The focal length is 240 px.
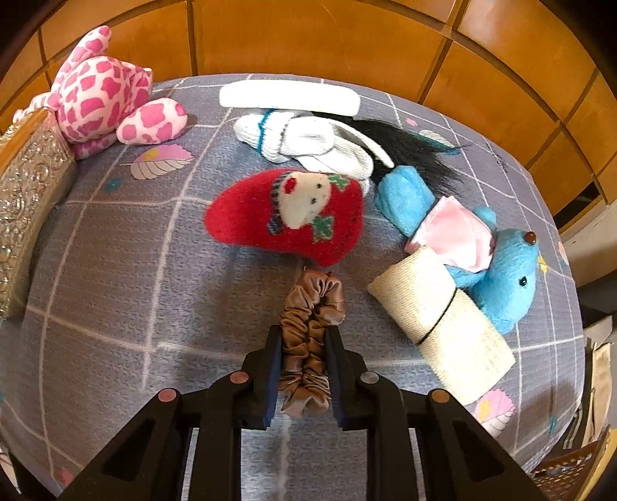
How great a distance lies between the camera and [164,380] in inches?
4.13

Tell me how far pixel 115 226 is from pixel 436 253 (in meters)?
0.233

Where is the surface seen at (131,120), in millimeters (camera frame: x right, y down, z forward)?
(-157, -136, 141)

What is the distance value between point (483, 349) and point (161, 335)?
0.187 meters

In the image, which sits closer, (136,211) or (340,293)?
(340,293)

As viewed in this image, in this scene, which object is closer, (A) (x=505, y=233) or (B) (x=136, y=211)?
(A) (x=505, y=233)

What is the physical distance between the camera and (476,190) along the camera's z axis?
0.218 metres

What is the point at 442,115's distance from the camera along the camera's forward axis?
292 mm

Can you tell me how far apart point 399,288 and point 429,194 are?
0.086m

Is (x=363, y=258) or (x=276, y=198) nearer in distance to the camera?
(x=276, y=198)

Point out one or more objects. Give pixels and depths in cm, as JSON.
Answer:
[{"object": "brown satin scrunchie", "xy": [311, 320], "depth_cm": 11.2}, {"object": "red plush sock", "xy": [289, 216], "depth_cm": 12.6}]

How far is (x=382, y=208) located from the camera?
0.170m

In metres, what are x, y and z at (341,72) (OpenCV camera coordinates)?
(0.061, -0.316, 0.280)

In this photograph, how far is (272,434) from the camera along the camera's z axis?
4.03 inches

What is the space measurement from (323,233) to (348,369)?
0.244 feet

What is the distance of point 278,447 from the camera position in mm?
100

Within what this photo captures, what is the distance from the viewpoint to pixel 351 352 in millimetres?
93

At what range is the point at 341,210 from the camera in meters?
0.127
